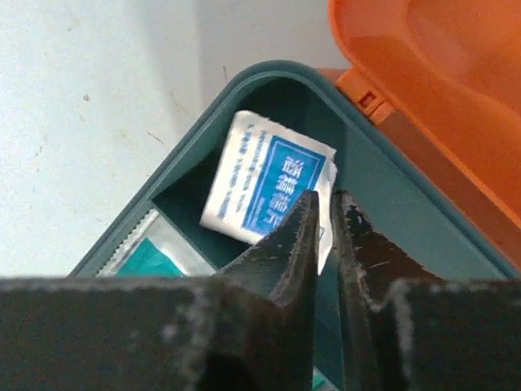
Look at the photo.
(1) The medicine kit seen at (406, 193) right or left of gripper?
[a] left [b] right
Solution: [b]
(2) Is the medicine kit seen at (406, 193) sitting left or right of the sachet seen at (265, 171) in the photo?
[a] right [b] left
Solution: [a]
